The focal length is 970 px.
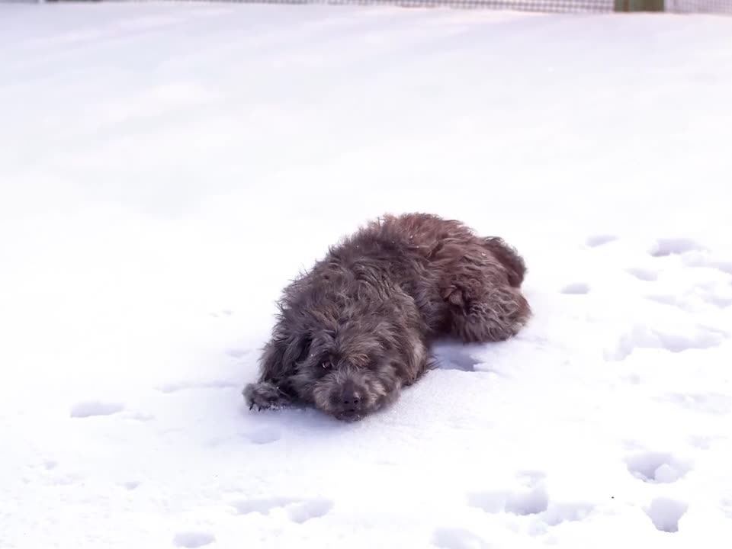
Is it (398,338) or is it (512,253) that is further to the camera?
(512,253)

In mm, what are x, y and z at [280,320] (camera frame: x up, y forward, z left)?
(-171, 3590, 314)

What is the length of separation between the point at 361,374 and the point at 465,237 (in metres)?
1.00

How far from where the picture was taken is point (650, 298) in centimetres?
402

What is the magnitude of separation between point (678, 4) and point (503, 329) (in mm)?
5544

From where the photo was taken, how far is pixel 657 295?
158 inches

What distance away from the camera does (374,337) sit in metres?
3.41

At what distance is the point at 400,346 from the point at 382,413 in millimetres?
257

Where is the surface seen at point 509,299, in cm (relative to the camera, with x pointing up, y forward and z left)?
(-10, 379, -57)

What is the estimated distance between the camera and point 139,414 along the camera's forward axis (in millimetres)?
3490

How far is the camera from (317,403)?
3323 millimetres

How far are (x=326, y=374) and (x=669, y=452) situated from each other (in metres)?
1.17

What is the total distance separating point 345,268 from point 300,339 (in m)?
0.38

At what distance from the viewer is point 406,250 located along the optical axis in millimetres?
3827

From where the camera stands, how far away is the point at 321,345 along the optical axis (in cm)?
339

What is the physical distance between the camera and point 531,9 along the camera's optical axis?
844cm

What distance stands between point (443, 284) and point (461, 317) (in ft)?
0.49

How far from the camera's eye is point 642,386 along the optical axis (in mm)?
3376

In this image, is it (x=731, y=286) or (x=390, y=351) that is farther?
(x=731, y=286)

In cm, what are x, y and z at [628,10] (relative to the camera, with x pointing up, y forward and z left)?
(223, 805, -221)

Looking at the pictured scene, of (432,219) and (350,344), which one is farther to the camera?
(432,219)
